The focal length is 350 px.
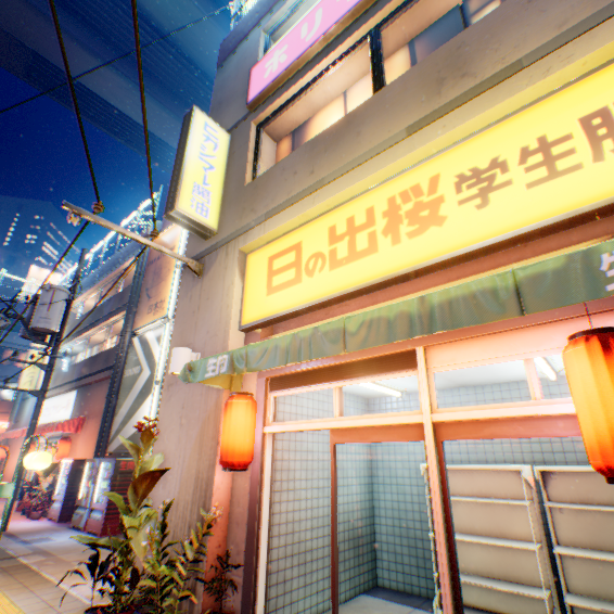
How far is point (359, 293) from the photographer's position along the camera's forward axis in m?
4.22

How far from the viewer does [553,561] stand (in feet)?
14.7

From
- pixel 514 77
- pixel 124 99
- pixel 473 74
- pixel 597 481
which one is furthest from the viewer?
pixel 124 99

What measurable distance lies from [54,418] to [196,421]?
18.6 m

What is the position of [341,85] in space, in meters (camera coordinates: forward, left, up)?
(6.50, -0.63, 4.01)

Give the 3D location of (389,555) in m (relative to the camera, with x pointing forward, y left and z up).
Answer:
(5.89, -1.47, -4.41)

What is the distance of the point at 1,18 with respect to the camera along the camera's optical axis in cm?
2016

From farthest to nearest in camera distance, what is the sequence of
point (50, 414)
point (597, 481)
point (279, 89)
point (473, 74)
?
point (50, 414)
point (279, 89)
point (597, 481)
point (473, 74)

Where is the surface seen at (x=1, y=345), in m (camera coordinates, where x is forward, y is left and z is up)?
(31.55, 27.14, -3.52)

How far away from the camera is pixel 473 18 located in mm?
5010

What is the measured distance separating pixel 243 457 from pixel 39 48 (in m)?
28.2

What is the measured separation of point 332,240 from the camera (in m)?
4.71

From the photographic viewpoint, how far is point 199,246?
7066 millimetres

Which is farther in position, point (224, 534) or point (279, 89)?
point (279, 89)

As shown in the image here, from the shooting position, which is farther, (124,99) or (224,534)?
(124,99)

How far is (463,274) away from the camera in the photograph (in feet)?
12.3

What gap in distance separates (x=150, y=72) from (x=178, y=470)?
27.4 m

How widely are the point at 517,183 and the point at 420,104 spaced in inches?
68.6

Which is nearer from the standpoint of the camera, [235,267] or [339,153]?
[339,153]

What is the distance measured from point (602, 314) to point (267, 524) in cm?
422

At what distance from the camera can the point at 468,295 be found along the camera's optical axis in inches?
93.1

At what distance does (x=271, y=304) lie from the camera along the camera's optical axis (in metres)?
5.14

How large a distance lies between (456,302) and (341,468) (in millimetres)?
4580
